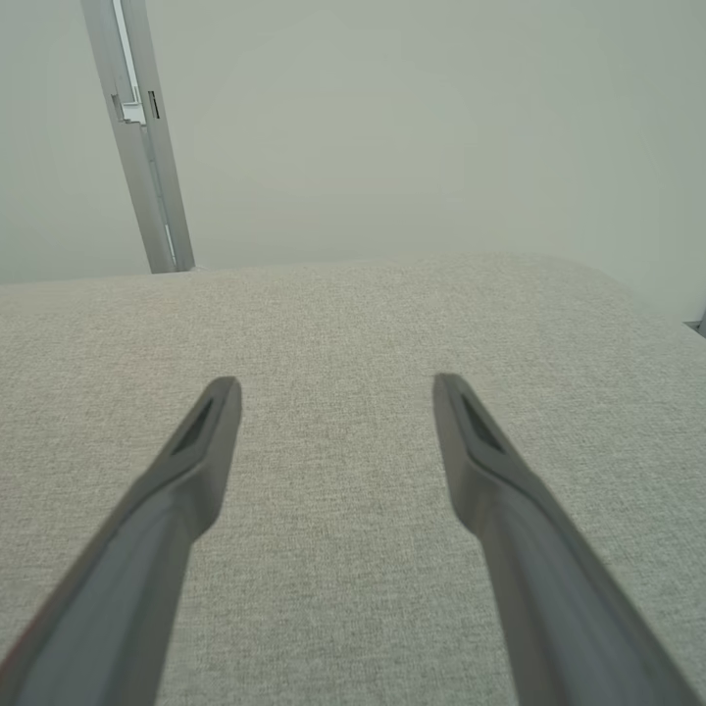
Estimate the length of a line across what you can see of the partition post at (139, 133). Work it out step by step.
True size ≈ 7.6 cm
Edge pixels: (115, 138), (168, 128)
Size in the image = √((168 − 115)² + (138 − 128)²) = 54 px
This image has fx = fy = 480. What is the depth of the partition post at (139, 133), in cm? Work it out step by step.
Depth = focal length × true size ÷ size in the image = 480 × 7.6 ÷ 54 = 67.6 cm
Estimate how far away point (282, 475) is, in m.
0.240
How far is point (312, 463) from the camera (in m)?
0.245
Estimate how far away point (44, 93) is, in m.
0.642
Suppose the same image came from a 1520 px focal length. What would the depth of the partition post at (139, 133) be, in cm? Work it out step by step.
Depth = focal length × true size ÷ size in the image = 1520 × 7.6 ÷ 54 = 213.9 cm
